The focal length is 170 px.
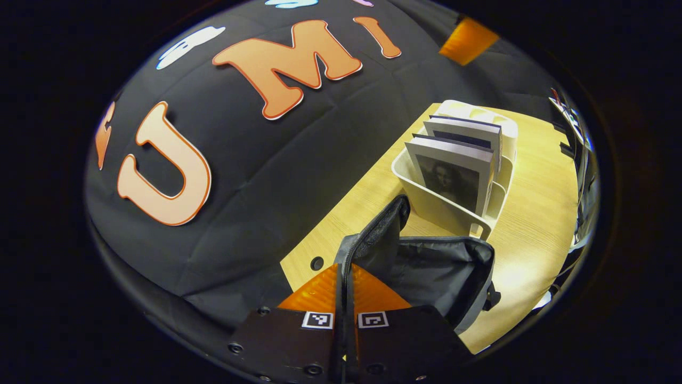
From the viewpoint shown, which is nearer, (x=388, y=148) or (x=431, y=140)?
(x=431, y=140)

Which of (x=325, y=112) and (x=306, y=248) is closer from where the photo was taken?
(x=325, y=112)

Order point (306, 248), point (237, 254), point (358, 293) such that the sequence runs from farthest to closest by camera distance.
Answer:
point (306, 248)
point (237, 254)
point (358, 293)

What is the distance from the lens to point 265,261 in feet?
1.859

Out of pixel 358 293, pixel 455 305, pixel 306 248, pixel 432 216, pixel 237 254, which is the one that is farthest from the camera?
pixel 306 248

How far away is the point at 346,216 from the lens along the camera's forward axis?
1.951ft

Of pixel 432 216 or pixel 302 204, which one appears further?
pixel 302 204

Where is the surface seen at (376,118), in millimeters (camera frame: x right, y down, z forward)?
(136, -321, 557)

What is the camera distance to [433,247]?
30.8 centimetres

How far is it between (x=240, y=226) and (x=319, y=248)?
0.929 feet

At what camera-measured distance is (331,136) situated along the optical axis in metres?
0.489

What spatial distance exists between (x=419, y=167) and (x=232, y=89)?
1.535ft

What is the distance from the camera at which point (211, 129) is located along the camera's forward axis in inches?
10.86

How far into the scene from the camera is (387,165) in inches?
25.00

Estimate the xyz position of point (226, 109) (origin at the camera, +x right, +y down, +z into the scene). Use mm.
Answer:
(-256, -220, 274)

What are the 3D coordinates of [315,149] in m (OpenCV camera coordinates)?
(-0.069, -0.154, 0.477)

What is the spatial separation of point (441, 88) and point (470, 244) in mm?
936

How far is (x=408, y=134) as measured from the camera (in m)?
0.673

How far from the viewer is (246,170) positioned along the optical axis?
0.381 m

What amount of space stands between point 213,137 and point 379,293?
0.429 meters

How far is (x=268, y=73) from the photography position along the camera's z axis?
280 mm

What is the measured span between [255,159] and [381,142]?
1.548 ft

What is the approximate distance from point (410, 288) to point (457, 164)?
1.015ft
